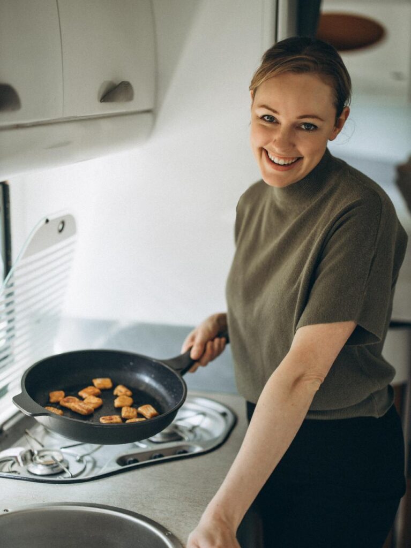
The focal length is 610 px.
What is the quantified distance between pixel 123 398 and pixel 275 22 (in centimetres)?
87

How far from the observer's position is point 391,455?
1.09 metres

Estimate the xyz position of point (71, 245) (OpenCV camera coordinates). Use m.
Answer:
(-0.33, -0.07, 1.50)

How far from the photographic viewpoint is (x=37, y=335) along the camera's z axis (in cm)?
146

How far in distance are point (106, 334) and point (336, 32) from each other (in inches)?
46.3

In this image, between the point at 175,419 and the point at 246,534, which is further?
the point at 175,419

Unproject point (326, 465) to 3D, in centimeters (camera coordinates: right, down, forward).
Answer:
(21, 34, 109)

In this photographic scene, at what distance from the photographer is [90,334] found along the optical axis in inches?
65.2

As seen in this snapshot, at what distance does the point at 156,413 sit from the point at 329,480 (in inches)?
14.0

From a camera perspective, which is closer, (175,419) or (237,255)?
(237,255)

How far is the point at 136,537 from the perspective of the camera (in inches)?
40.4

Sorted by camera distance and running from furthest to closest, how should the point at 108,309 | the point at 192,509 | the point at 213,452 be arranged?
the point at 108,309
the point at 213,452
the point at 192,509

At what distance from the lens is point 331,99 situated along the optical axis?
952 millimetres

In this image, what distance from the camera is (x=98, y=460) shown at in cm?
124

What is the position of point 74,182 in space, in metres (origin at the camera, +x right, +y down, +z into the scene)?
(-0.33, -0.23, 1.56)

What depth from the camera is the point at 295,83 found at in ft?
3.08

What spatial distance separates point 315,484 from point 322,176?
0.54 metres

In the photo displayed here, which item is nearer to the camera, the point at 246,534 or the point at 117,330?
the point at 246,534

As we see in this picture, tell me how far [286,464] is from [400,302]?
72 cm

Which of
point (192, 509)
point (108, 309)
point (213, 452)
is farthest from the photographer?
point (108, 309)

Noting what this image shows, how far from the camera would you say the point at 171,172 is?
4.97 ft

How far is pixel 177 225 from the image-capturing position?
155 centimetres

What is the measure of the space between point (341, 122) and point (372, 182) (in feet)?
0.39
